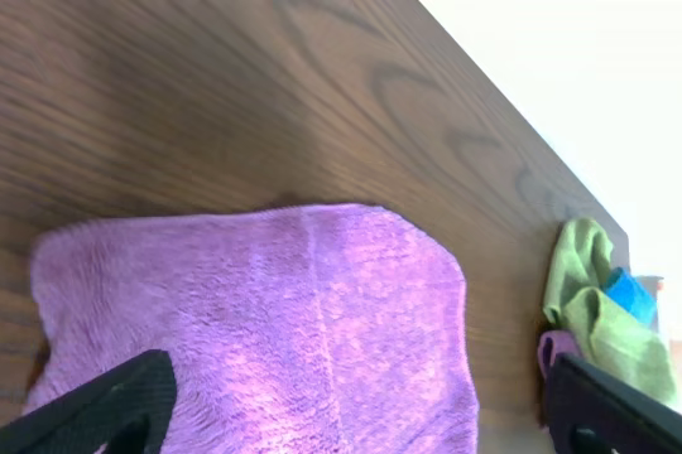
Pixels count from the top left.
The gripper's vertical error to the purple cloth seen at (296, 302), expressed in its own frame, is 6.5 cm down.
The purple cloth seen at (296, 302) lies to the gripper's left.
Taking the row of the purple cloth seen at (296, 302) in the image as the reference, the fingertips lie below it.
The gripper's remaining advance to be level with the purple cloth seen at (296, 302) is 11.5 cm.
